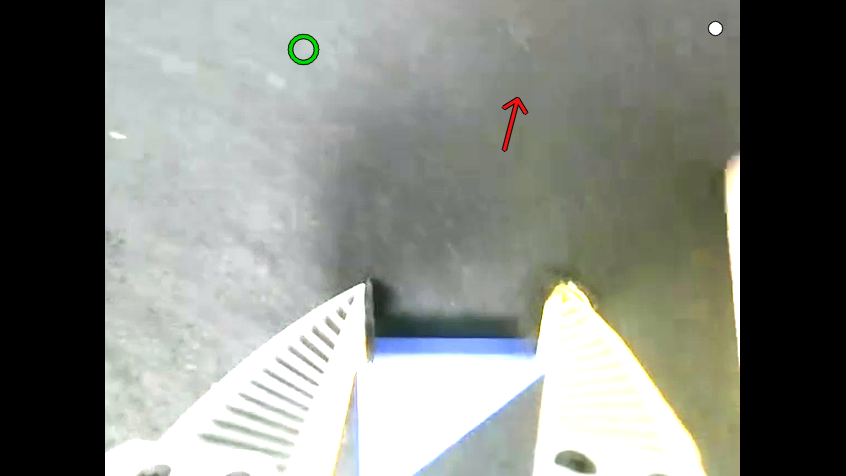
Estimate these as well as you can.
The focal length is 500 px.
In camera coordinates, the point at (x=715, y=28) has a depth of 92 mm.
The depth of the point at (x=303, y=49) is 93 mm.
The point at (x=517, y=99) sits 98 mm from the camera.
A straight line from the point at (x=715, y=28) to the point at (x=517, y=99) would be 36 mm long.
